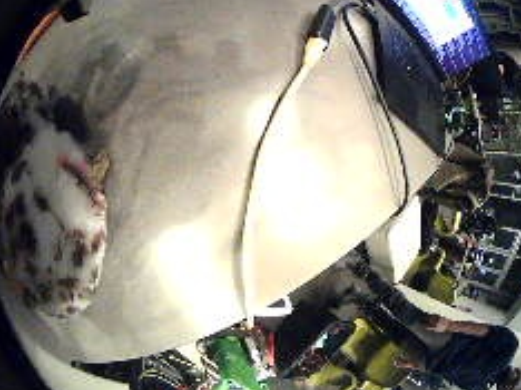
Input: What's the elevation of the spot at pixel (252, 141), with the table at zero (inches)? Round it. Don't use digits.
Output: Zero inches.
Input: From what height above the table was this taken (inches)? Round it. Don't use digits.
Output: Five inches.
